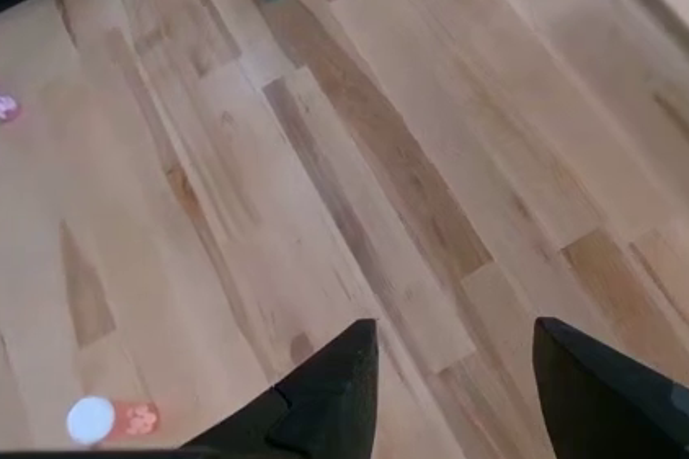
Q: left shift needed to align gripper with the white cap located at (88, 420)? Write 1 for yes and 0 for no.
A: 1
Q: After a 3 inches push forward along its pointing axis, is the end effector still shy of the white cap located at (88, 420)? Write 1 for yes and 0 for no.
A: 1
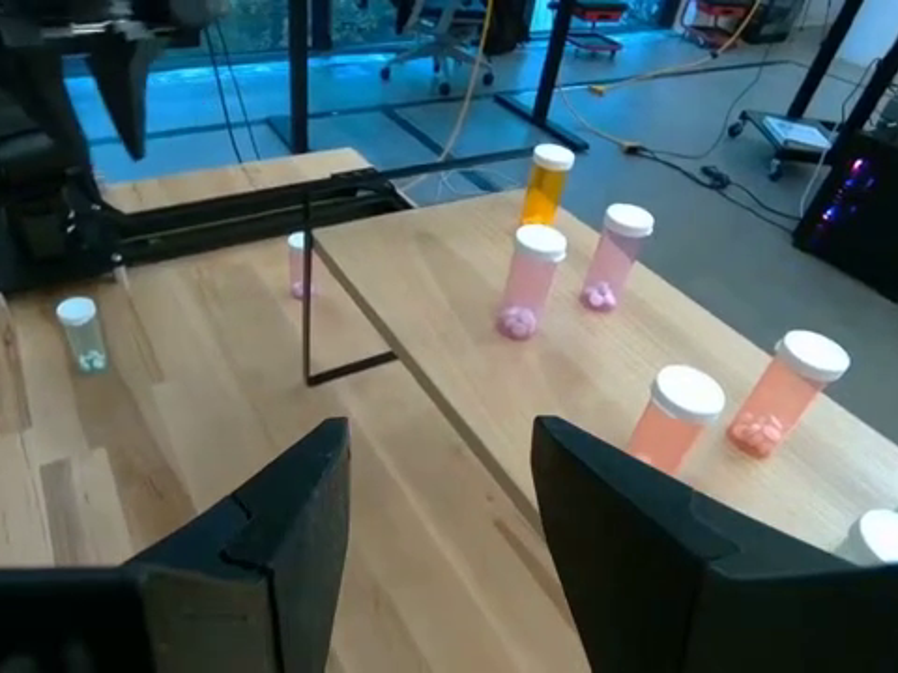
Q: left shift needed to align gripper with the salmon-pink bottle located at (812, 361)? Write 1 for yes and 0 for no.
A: 0
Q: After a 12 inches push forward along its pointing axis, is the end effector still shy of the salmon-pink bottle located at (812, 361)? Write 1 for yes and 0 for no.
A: 0
